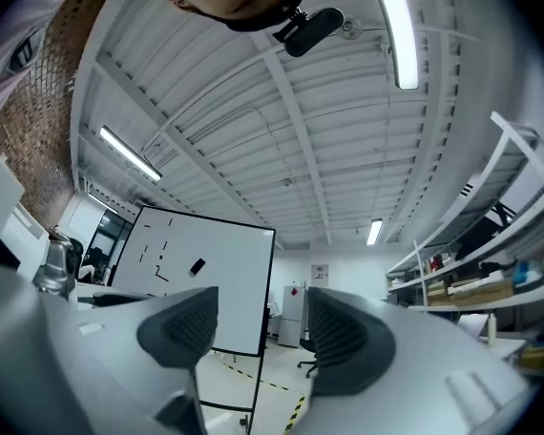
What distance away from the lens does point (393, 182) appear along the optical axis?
201.0cm

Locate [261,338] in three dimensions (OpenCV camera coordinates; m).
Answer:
(-0.058, 0.765, 0.752)

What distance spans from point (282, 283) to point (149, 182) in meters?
4.405

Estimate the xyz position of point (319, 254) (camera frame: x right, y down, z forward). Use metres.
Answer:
(1.401, 1.083, 4.106)

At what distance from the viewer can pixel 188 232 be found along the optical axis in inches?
39.31

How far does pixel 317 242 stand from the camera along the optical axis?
428.6 cm

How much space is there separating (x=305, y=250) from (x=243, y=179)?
2.953 m

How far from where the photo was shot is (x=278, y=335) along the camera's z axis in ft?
10.965

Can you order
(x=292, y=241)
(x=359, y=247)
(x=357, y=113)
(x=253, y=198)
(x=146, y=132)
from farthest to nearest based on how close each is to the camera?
(x=292, y=241) → (x=359, y=247) → (x=253, y=198) → (x=146, y=132) → (x=357, y=113)

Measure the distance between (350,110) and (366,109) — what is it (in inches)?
7.34

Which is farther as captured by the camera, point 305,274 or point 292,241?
point 292,241

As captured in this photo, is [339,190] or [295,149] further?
[339,190]

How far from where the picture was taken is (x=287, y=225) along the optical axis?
12.377ft

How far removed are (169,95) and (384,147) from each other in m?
2.785

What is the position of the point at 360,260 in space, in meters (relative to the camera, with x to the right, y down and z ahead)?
(2.453, 1.196, 3.598)

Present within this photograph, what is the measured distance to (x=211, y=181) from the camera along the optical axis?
222.9 cm

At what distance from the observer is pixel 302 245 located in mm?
4498

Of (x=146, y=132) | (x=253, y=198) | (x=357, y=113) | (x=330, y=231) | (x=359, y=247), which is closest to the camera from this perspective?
(x=357, y=113)

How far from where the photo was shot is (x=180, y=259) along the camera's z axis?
0.892 m

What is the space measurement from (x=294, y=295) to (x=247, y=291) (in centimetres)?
321.7

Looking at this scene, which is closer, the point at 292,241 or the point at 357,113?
the point at 357,113

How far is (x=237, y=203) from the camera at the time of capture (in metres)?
2.751

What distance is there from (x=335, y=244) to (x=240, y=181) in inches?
127.31
